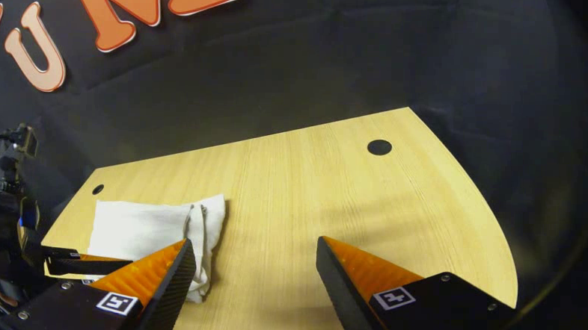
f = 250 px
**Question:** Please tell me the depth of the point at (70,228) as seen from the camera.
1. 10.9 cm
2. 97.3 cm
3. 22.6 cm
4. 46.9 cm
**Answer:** 4

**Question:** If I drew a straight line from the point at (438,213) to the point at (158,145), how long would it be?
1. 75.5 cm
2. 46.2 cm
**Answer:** 1

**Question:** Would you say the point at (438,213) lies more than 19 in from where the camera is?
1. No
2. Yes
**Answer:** 1

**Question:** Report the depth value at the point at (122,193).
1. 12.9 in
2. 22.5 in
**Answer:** 2

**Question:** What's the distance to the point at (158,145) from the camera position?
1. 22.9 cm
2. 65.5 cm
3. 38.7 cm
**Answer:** 2

